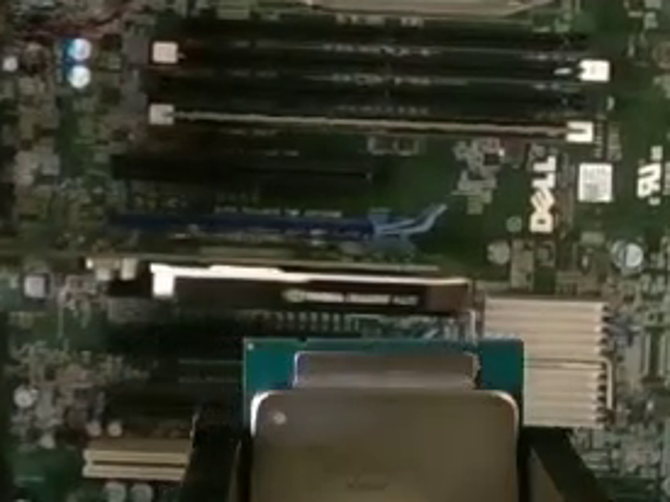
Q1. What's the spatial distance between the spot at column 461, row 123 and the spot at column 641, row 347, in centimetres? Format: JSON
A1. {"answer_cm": 10.2}

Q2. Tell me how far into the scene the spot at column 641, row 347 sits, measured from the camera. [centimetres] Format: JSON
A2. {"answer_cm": 34.7}

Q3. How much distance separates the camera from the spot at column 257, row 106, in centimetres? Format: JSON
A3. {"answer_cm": 32.9}

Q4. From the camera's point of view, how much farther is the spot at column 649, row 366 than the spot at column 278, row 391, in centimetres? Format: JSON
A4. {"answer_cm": 19.1}

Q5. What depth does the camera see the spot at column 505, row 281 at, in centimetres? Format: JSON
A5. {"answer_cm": 34.3}

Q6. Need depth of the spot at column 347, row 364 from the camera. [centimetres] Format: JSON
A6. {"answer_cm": 16.1}

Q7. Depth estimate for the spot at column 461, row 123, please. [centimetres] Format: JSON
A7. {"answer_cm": 33.4}

